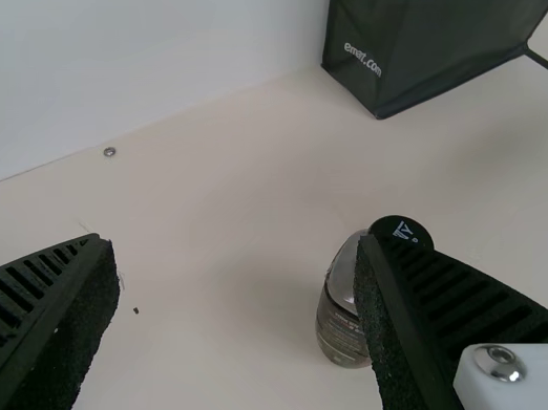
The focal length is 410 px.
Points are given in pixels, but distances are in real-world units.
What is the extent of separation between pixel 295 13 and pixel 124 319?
40.3 centimetres

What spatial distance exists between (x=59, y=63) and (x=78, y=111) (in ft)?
0.203

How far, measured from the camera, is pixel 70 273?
9.8cm

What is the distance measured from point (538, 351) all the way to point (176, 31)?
1.499 ft

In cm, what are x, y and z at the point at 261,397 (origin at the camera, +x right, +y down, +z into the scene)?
(-1.0, 16.0, 33.7)

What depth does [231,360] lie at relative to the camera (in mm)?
354

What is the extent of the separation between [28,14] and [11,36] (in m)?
0.027

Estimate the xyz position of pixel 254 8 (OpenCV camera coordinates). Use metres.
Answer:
(-0.023, -0.227, 0.472)

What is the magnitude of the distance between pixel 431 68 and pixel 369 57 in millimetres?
82

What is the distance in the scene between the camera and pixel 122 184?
0.461 metres

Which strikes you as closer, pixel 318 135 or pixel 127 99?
pixel 127 99

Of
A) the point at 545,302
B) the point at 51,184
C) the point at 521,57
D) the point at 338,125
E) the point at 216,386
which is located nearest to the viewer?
the point at 216,386

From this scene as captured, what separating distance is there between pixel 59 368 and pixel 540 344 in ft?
0.299

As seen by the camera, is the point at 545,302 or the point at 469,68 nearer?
the point at 545,302

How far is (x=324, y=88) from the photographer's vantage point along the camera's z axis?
561 millimetres

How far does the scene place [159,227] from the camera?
430 millimetres

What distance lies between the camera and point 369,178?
1.552ft

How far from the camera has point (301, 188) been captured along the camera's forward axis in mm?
463

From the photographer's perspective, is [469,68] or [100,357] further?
[469,68]

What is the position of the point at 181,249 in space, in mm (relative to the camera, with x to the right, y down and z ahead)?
(-95, 45, 416)

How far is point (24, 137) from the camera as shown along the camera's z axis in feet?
1.442

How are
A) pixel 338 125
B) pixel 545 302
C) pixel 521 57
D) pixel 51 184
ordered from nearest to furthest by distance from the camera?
pixel 545 302 < pixel 51 184 < pixel 338 125 < pixel 521 57

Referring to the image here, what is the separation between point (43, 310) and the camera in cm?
8.5
